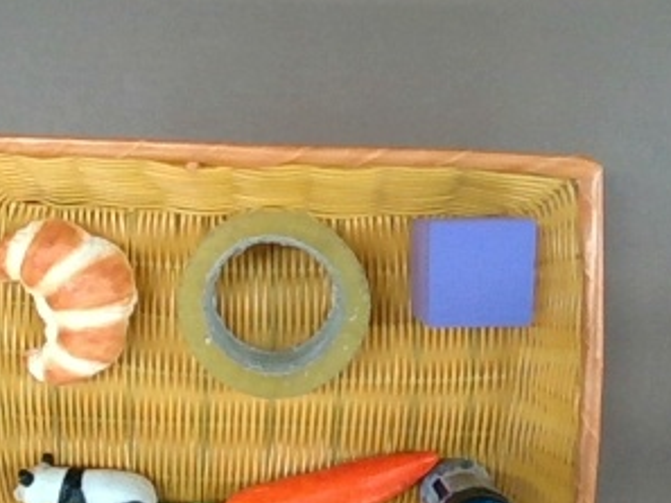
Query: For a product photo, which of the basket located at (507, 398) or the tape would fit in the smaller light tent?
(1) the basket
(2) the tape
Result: (2)
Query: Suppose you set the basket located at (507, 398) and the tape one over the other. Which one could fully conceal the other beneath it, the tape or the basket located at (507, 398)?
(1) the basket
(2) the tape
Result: (1)
